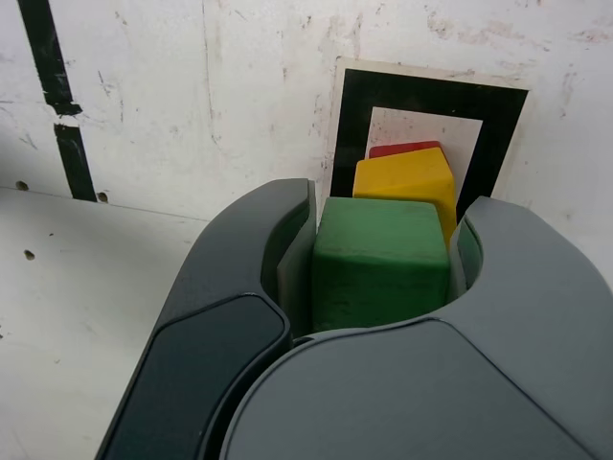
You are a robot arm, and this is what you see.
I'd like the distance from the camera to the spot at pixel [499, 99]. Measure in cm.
Close to 20.0 centimeters.
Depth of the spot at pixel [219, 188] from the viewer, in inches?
I'd estimate 10.1 inches.
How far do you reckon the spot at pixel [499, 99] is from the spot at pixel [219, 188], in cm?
Just about 17.7 centimeters.
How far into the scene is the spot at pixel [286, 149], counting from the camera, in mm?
234 millimeters or so.
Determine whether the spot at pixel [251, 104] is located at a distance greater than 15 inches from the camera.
No.
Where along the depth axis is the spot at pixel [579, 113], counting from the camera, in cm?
Around 19.8 centimeters.
